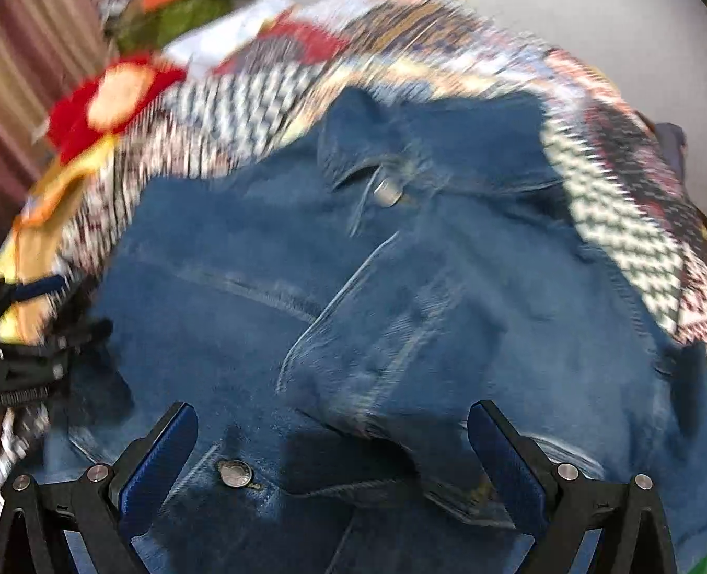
which farther the patchwork quilt @ 256,103 or the metal button @ 236,474	patchwork quilt
distance from camera to point 344,181 (m)	0.226
camera range gap point 439,169 over point 361,498 (m)	0.078
depth at point 478,332 (m)	0.179
nearest pick (point 574,236, point 66,357)	point 66,357
straight-line distance the patchwork quilt @ 256,103 to the metal button @ 236,474 (m)	0.364
point 453,130 range from camera (m)	0.208
